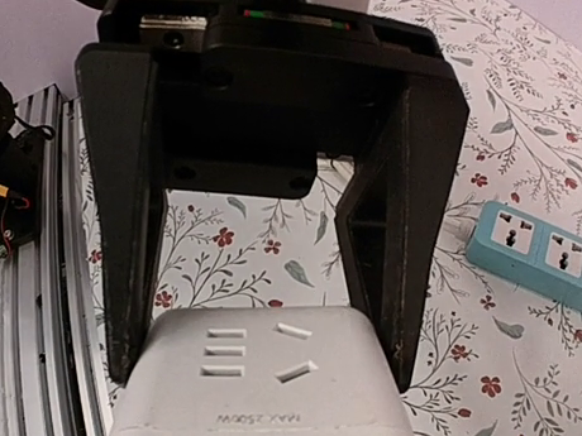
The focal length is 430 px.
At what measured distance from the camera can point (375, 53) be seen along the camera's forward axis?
106 millimetres

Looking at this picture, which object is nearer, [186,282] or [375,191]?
[375,191]

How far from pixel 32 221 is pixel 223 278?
0.761 feet

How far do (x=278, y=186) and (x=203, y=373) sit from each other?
83 mm

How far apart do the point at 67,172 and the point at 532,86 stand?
22.99 inches

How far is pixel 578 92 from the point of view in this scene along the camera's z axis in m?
0.46

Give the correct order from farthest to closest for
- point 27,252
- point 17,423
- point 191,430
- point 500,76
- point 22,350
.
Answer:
point 500,76
point 27,252
point 22,350
point 17,423
point 191,430

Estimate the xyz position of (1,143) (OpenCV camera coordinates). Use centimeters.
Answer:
(-31.5, -8.6, 39.6)

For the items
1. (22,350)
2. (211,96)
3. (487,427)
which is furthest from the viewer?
(22,350)

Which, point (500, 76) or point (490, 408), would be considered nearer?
point (490, 408)

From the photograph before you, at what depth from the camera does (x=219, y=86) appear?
0.359ft

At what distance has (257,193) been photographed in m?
0.15

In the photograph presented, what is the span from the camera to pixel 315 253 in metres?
0.36

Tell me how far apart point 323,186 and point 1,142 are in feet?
1.15

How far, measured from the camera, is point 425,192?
10.0 cm

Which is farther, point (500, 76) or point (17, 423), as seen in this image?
point (500, 76)

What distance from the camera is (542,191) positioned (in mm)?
379

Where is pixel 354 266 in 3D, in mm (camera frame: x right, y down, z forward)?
(20, 15, 133)

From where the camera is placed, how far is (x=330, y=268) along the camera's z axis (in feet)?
1.16

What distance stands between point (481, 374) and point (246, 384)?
27.3cm

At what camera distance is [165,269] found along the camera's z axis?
36.9 cm

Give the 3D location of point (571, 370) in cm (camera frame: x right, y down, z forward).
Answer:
(22.2, 11.5, 27.6)

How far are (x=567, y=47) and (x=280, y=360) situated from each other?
0.68 meters
